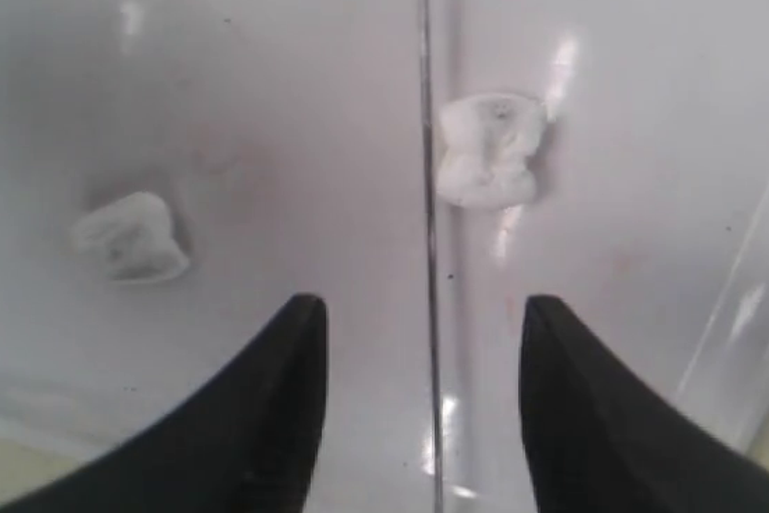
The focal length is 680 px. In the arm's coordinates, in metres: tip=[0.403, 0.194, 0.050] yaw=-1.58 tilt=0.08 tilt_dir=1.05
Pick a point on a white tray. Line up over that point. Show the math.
White tray: pixel (201, 38)
Spot straight below the gripper: (442, 204)
Gap right in the picture ≈ -0.064 m
Gap up in the picture ≈ 0.040 m
Picture right, in the arm's axes = (cos(yaw), sin(yaw)) = (cos(-1.58), sin(-1.58)) = (-0.009, -1.000)
Picture up, in the arm's axes = (-sin(yaw), cos(yaw)) = (1.000, -0.009)
Move = gap right * picture right + gap up * picture up = -0.064 * (-0.009, -1.000) + 0.040 * (1.000, -0.009) = (0.041, 0.064) m
Target = tip + move = (0.403, 0.194) + (0.041, 0.064) = (0.444, 0.258) m
Length of the move = sqrt(0.041^2 + 0.064^2) = 0.076 m
Lined up before moving (within 0.02 m)? 0.076 >= 0.02, so no
